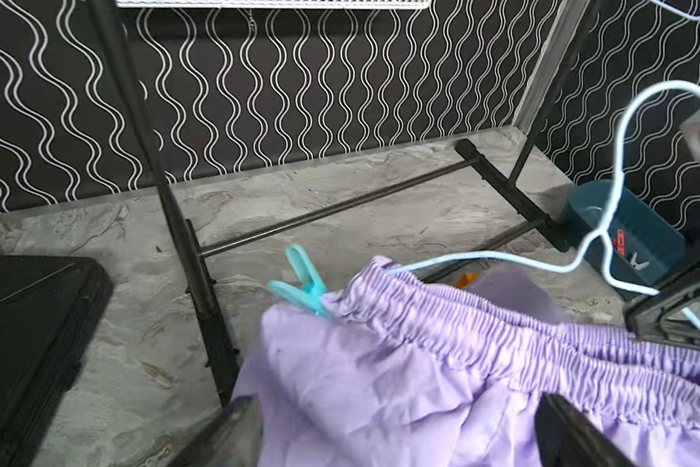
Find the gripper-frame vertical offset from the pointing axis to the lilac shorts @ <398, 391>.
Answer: 7.6 cm down.
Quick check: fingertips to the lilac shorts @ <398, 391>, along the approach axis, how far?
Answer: About 6.8 cm.
